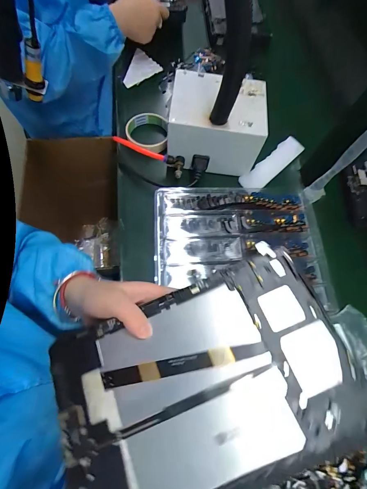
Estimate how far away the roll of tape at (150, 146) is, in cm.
48.2
